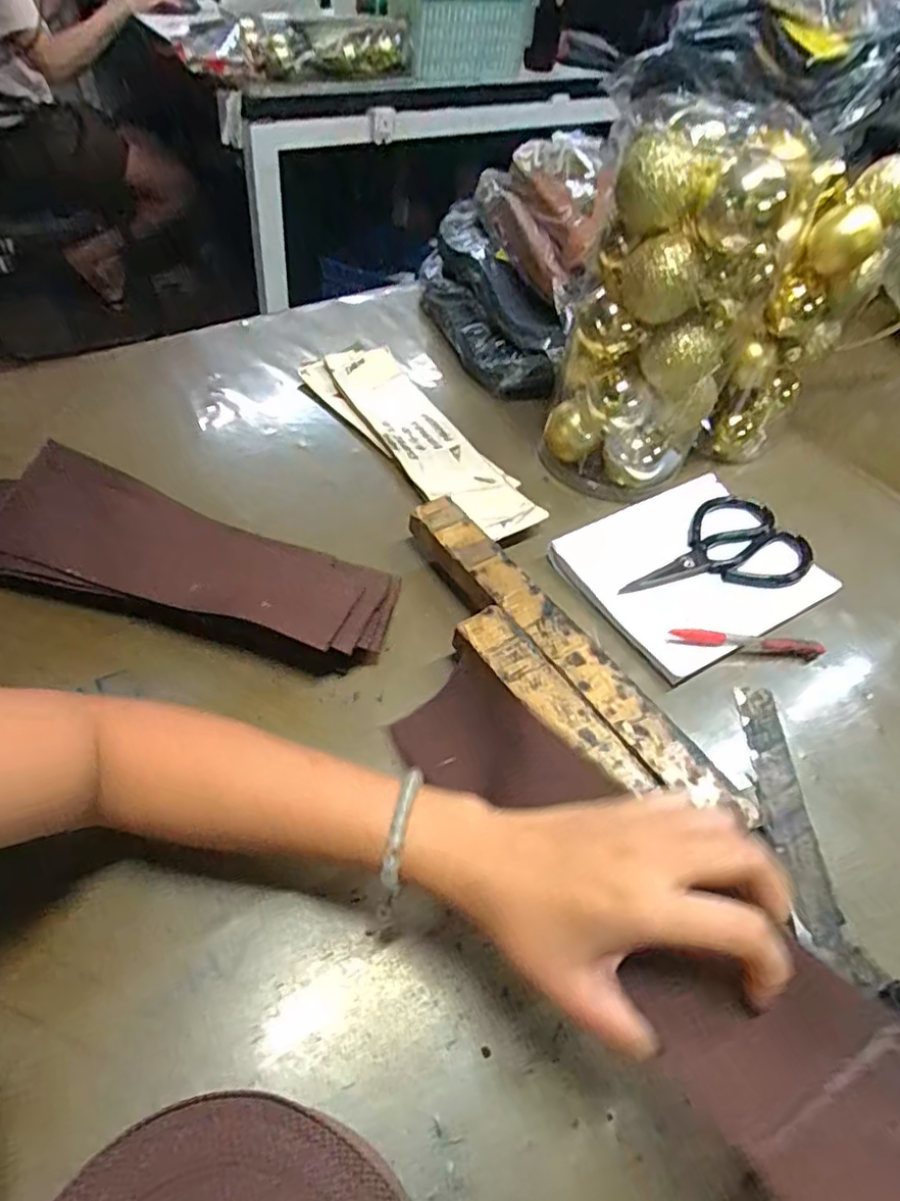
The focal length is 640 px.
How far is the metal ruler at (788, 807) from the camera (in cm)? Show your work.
Edges: (744, 689), (830, 958)
Real size: about 16.4 cm
Size in pixels = sqrt((830 - 744)^2 + (958 - 689)^2) = 282 px
Distance = focal length * real size / size in pixels = 640 * 16.4 / 282 = 37.2 cm
